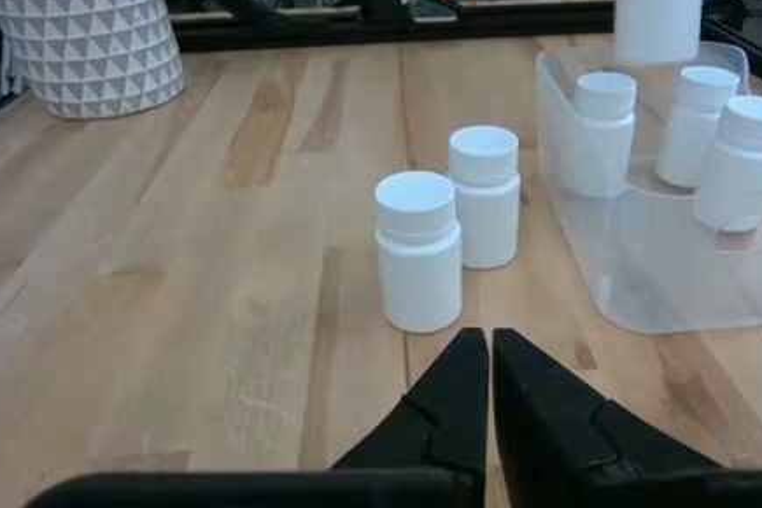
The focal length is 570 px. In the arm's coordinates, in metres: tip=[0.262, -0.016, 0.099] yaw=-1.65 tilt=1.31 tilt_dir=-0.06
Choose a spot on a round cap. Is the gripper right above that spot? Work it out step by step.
Round cap: pixel (480, 144)
Going straight down, the gripper lands: below the picture
Offset right in the picture ≈ 0.004 m
Offset up in the picture ≈ 0.192 m
Picture right, in the arm's axes = (cos(yaw), sin(yaw)) = (cos(-1.65), sin(-1.65)) = (-0.079, -0.997)
Picture up, in the arm's axes = (-sin(yaw), cos(yaw)) = (0.997, -0.079)
Move = offset right × picture right + offset up × picture up = 0.004 × (-0.079, -0.997) + 0.192 × (0.997, -0.079) = (0.191, -0.019) m
Goal = tip + move = (0.262, -0.016) + (0.191, -0.019) = (0.453, -0.035) m
Length of the move = √(0.191² + (-0.019)²) = 0.192 m
Lined up (within 0.02 m)? 0.192 ≥ 0.02, so no
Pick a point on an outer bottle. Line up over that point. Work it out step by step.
Outer bottle: pixel (416, 195)
Going straight down, the gripper lands: below the picture
Offset right in the picture ≈ -0.027 m
Offset up in the picture ≈ 0.143 m
Picture right, in the arm's axes = (cos(yaw), sin(yaw)) = (cos(-1.65), sin(-1.65)) = (-0.079, -0.997)
Picture up, in the arm's axes = (-sin(yaw), cos(yaw)) = (0.997, -0.079)
Move = offset right × picture right + offset up × picture up = -0.027 × (-0.079, -0.997) + 0.143 × (0.997, -0.079) = (0.145, 0.016) m
Goal = tip + move = (0.262, -0.016) + (0.145, 0.016) = (0.407, 0.000) m
Length of the move = √(0.145² + 0.016²) = 0.146 m
Lined up already (within 0.02 m)? 0.146 ≥ 0.02, so no
